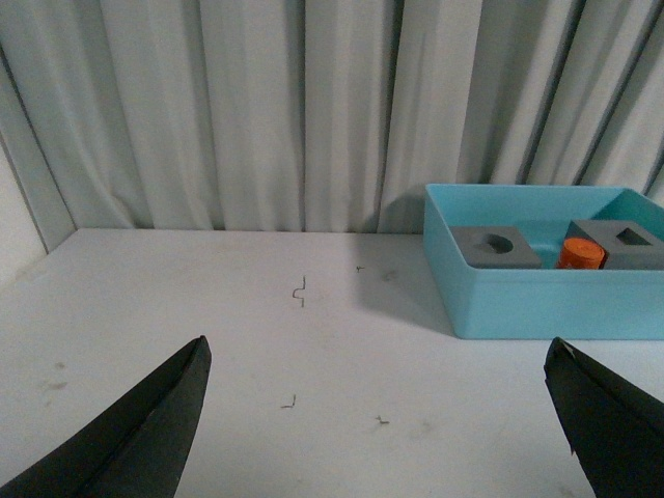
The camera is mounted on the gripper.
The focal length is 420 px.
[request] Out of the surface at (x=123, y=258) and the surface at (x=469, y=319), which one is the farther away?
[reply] The surface at (x=123, y=258)
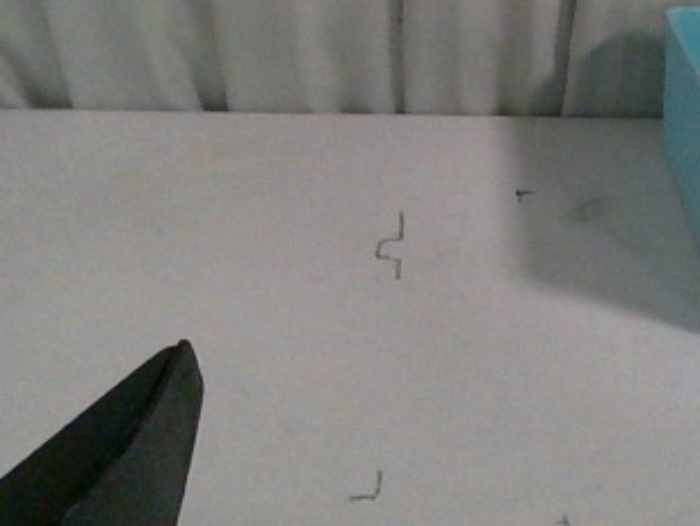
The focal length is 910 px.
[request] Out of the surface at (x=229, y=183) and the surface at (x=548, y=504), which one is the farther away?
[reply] The surface at (x=229, y=183)
